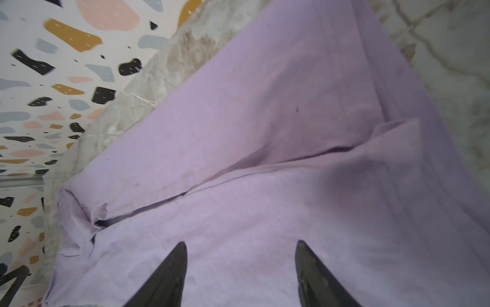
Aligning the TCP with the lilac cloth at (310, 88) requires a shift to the right.
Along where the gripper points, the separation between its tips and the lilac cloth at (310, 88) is 0.079m.
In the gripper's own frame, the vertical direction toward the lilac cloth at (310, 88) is up.
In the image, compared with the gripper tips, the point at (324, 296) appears lower.
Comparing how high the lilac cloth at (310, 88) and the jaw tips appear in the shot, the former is higher.
